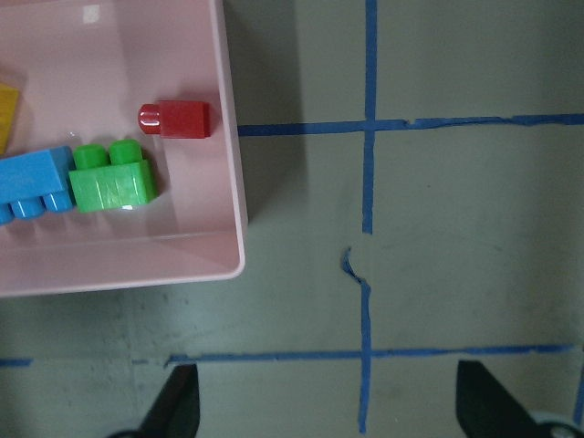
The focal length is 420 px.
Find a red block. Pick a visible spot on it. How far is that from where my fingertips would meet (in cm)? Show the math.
Where the fingertips would meet: at (325, 371), depth ~ 16.0 cm
Red block: at (171, 119), depth ~ 35.6 cm
Ahead = object depth - fingertip depth = 35.6 - 16.0 = 19.6 cm
Right of the fingertips ~ -11.5 cm
Down from the fingertips ~ -14.2 cm
Distance = sqrt(ahead**2 + right**2 + down**2) = sqrt(19.6**2 + (-11.5)**2 + (-14.2)**2) = 26.8 cm
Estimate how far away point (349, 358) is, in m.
0.452
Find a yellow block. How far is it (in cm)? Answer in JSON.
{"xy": [9, 95], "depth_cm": 37.3}
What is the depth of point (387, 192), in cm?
40.6
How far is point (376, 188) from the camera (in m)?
0.405
